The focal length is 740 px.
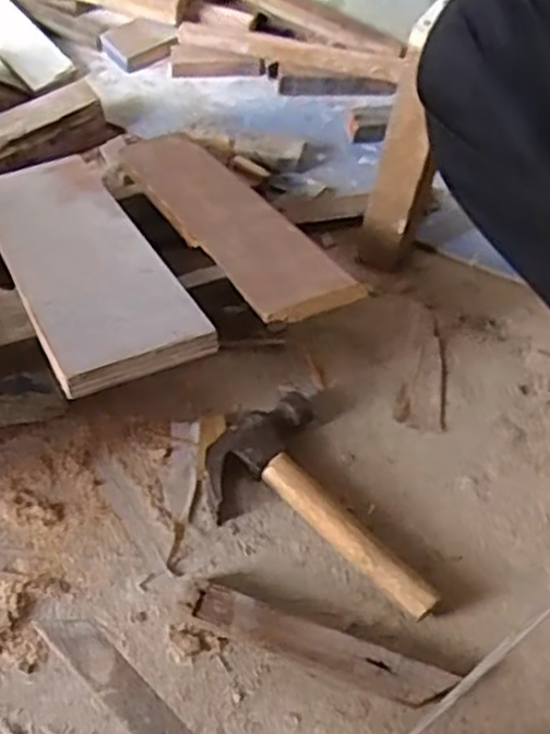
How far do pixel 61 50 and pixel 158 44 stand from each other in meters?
0.11

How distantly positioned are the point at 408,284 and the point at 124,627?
43.1 cm

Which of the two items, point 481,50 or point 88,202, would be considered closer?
point 481,50

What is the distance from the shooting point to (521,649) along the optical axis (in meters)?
0.54

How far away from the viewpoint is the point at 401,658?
0.51 metres

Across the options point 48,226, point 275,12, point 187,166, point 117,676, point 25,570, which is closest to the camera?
point 117,676

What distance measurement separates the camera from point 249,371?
68.2 cm

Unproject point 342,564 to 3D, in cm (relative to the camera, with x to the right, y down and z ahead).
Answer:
(5.2, 16.0, 57.5)

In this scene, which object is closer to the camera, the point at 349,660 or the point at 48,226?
the point at 349,660

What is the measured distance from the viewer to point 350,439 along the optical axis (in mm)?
649

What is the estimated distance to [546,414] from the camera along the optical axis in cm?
68.8

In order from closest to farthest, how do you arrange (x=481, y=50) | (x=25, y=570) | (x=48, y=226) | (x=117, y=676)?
(x=117, y=676)
(x=481, y=50)
(x=25, y=570)
(x=48, y=226)

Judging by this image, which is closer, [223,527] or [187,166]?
[223,527]

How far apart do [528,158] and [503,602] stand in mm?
310

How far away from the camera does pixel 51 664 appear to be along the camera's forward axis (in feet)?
1.65

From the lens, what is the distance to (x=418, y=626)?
1.794 feet

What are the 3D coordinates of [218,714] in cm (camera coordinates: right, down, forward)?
(-3.9, 25.3, 49.3)

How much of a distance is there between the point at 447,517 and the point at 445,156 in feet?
0.89

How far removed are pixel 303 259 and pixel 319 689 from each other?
326 mm

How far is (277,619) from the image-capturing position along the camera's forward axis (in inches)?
20.34

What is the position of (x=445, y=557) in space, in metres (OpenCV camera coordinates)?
(0.133, 0.155, 0.583)

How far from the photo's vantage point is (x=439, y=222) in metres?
0.82

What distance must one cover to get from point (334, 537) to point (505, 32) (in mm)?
330
